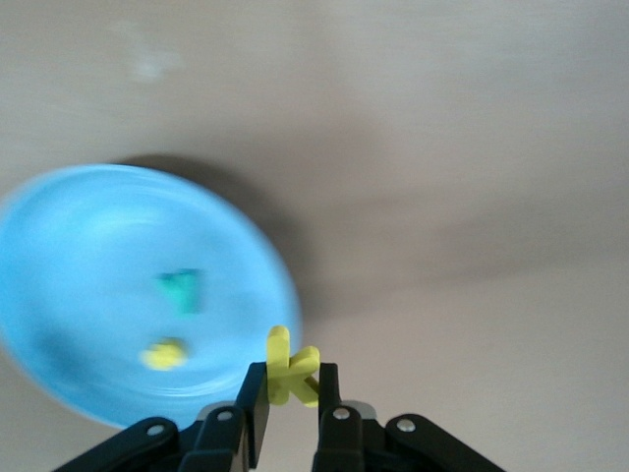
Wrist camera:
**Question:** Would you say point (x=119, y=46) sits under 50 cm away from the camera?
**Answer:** Yes.

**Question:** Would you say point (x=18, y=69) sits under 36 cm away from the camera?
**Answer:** Yes.

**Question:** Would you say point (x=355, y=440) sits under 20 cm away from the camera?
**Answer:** Yes.

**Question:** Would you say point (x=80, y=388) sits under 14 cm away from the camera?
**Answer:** No.

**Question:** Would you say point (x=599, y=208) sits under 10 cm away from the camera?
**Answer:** No.

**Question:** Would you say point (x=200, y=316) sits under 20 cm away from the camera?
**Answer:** No.

